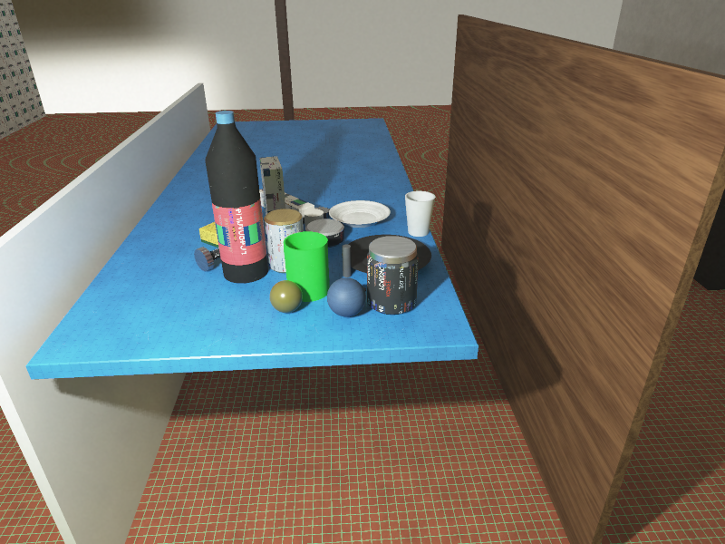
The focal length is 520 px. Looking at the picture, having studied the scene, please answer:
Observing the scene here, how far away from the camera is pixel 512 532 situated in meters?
1.209

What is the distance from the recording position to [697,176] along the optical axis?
724 millimetres

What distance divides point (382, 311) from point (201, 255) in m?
0.386

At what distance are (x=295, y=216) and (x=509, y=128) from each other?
794mm

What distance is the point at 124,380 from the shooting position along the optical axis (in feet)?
4.023

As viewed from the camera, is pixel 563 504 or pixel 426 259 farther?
pixel 563 504

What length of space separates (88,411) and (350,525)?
0.641 metres

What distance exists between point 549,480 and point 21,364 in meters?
1.171

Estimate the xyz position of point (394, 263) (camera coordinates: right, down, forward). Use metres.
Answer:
(0.052, -0.014, 0.843)

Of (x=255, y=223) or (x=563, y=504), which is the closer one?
(x=255, y=223)

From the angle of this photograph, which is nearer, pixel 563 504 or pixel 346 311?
pixel 346 311

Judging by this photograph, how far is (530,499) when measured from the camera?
4.221 ft

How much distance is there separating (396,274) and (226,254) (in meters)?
0.336

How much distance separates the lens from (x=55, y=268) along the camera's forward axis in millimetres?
944

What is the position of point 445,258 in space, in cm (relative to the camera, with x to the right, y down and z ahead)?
(38.5, -6.1, 240.5)

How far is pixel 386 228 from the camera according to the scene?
1207 millimetres

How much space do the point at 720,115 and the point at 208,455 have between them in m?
1.353

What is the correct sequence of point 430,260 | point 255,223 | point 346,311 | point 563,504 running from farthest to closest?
point 563,504, point 430,260, point 255,223, point 346,311

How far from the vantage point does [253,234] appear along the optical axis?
0.957 metres

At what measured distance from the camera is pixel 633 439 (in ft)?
3.058

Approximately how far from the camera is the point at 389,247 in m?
0.868

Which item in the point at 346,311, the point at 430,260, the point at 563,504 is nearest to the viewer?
the point at 346,311

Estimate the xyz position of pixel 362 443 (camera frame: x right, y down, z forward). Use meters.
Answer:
(0.001, 0.479, 1.446)
